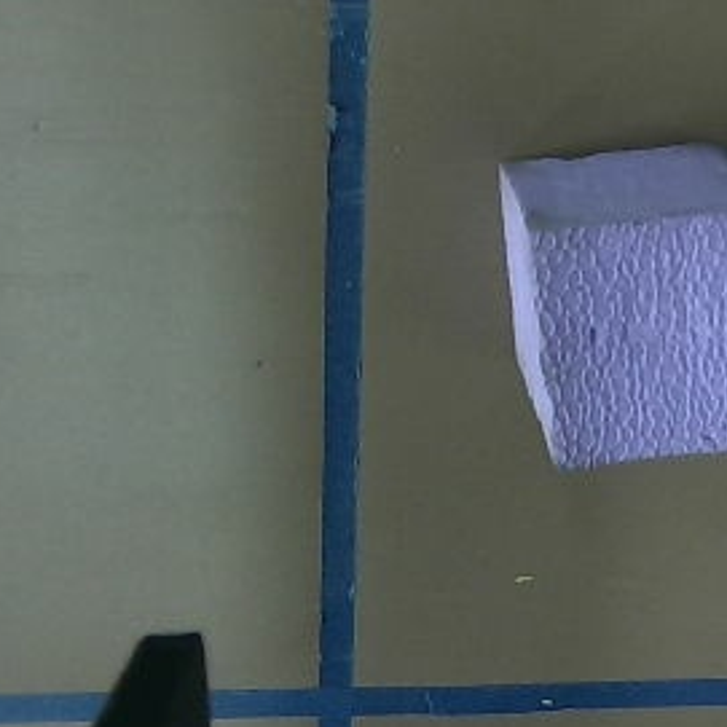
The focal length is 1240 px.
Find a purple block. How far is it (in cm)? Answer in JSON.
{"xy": [645, 304], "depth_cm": 27.8}
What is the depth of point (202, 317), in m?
0.333
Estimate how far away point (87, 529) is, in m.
0.347
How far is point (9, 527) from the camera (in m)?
0.345
